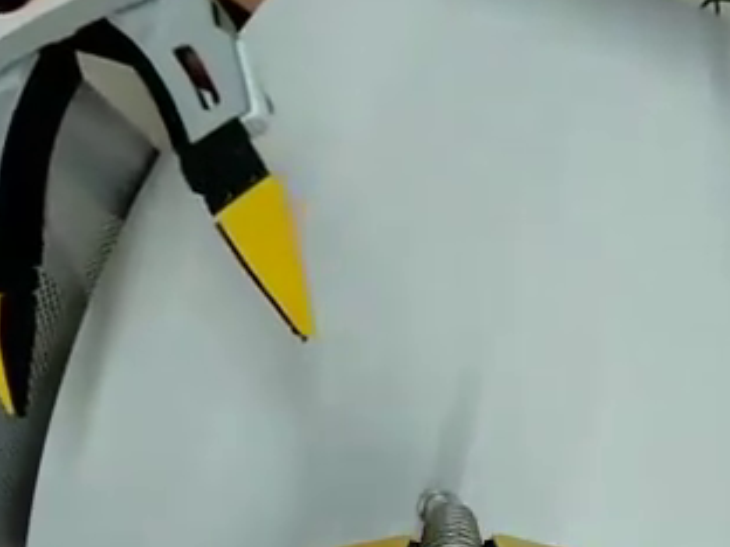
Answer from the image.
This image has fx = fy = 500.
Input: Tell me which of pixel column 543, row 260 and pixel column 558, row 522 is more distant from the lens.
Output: pixel column 543, row 260
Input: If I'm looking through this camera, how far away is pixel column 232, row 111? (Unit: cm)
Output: 14.3 cm
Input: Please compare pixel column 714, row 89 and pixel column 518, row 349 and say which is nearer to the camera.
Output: pixel column 518, row 349
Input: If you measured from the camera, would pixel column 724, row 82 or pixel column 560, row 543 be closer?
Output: pixel column 560, row 543
